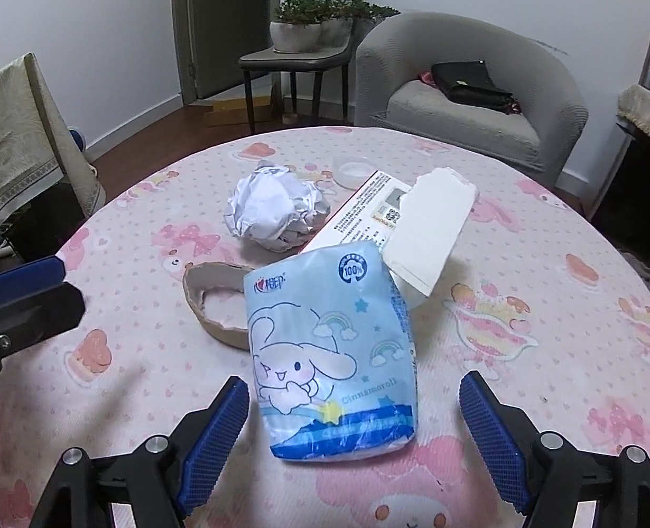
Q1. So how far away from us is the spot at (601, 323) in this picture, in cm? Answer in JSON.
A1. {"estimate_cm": 14.8}

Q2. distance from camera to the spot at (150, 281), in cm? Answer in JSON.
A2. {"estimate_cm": 17.4}

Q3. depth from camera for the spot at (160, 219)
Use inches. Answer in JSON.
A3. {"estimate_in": 8.4}

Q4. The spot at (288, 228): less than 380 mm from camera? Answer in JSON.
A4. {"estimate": true}

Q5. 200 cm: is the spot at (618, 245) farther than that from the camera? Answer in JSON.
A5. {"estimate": false}

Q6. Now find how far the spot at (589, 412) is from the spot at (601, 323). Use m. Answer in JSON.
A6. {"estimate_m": 0.068}

